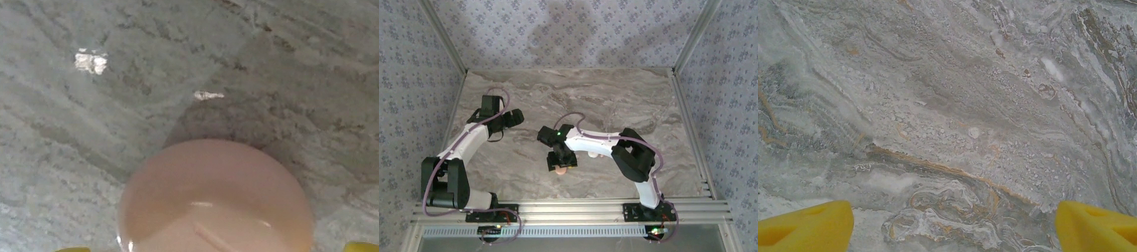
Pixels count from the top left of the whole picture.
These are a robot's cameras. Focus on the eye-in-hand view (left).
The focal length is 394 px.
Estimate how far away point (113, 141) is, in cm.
10.5
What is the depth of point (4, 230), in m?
0.13
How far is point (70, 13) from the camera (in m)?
0.09
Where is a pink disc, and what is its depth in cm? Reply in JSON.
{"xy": [213, 220], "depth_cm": 8.9}
